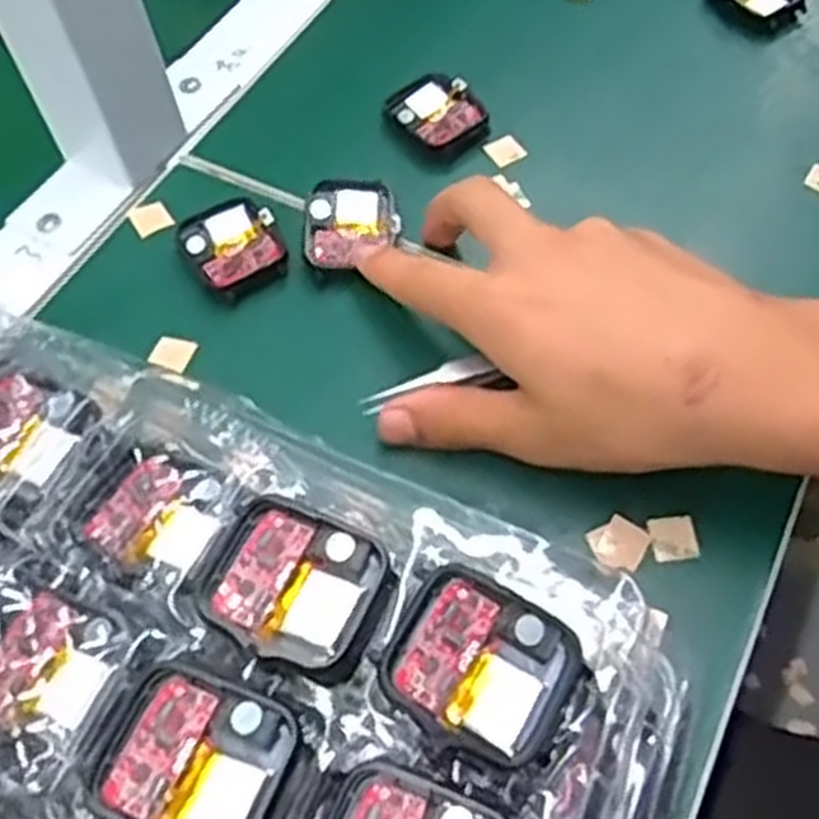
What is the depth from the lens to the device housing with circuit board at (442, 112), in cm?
45.4
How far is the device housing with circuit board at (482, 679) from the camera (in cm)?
24.0
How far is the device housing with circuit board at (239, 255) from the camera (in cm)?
40.7
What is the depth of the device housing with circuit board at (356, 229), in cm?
40.9
